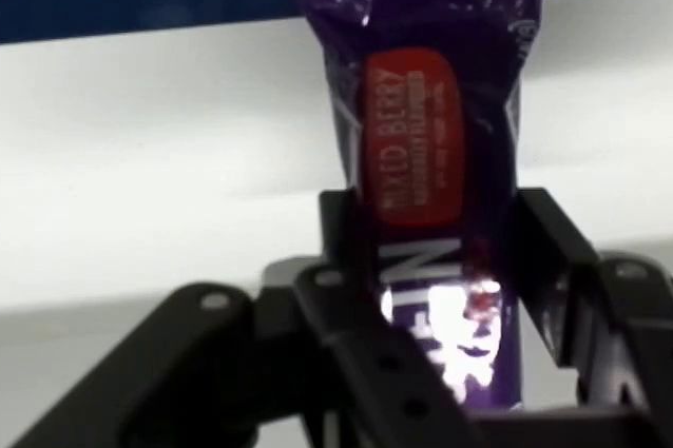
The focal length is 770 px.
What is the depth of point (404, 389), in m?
0.091
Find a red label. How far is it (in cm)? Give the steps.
Position in the image: (411, 101)
Opposite edges: (408, 48), (417, 226)
Apparent size = sqrt((417 - 408)**2 + (226 - 48)**2) = 178 px
True size ~ 3.5 cm
Distance = focal length * true size / apparent size = 770 * 3.5 / 178 = 15.1 cm
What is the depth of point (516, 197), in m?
0.157
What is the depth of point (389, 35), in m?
0.145
